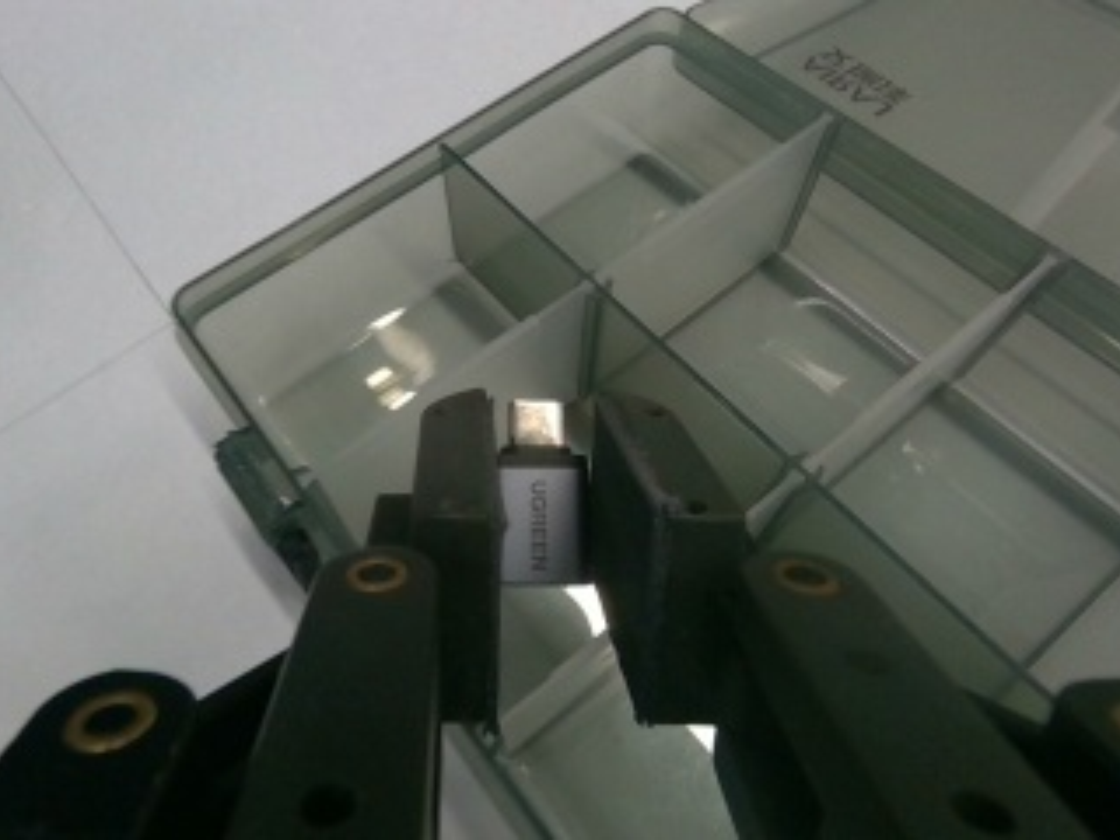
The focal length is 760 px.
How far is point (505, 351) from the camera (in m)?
0.14
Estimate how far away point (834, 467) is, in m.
0.14
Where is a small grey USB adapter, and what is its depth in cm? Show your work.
Position in the image: (540, 474)
Edges: (542, 400), (542, 582)
Apparent size = 582 - 400 = 182 px
Actual size ≈ 2.4 cm
Depth = focal length * actual size / apparent size = 760 * 2.4 / 182 = 10.0 cm
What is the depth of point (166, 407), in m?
0.18
